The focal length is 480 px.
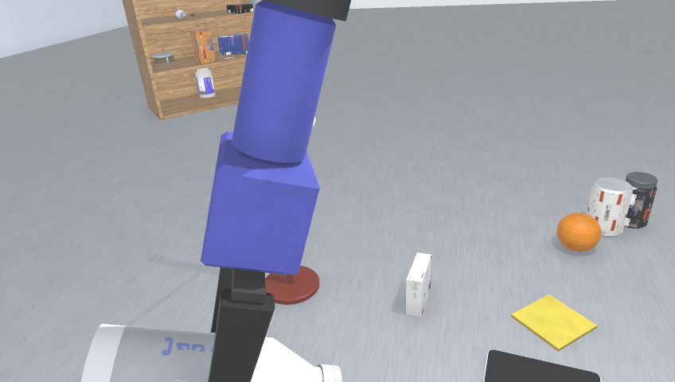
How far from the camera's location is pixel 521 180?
1281 mm

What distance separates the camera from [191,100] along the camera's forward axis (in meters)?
2.12

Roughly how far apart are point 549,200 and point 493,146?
0.36 metres

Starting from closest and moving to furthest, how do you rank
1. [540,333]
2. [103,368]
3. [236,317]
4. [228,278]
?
[236,317] < [103,368] < [228,278] < [540,333]

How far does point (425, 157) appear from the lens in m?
1.45

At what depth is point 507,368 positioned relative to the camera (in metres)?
0.72

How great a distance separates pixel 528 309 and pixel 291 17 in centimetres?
76.0

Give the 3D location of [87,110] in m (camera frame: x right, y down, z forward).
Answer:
(-1.116, -0.360, 2.133)

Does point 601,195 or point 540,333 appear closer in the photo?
point 540,333

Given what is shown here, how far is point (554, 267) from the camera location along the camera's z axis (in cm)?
93.8

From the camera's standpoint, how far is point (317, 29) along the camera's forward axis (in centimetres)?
22.3

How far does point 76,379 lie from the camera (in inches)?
29.77

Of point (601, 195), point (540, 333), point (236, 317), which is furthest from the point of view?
point (601, 195)

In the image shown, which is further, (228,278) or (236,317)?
(228,278)

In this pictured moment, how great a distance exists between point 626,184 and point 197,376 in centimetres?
99.4

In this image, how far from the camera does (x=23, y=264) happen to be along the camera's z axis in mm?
1056

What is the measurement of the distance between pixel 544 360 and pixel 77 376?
728mm

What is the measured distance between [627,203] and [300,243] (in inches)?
37.73

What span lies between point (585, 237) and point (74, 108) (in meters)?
2.13

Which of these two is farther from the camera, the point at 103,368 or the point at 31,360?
the point at 31,360

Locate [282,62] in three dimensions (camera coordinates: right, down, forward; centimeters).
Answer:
(-2.6, -6.0, 22.4)

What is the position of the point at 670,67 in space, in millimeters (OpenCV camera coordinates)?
(1542, -573, 2214)

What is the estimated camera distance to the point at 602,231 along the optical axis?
1015 millimetres
